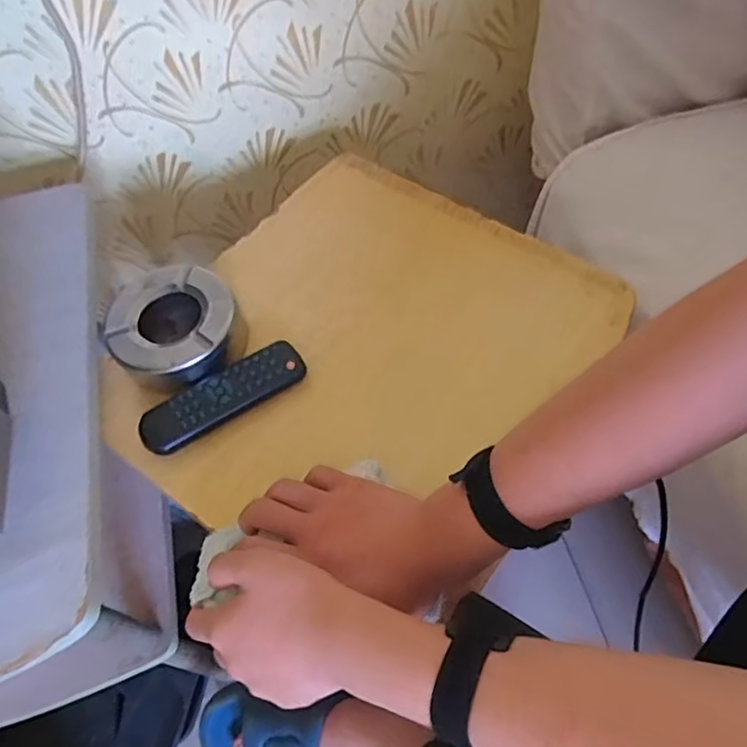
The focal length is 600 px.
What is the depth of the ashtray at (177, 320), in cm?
52.6
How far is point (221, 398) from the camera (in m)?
0.493
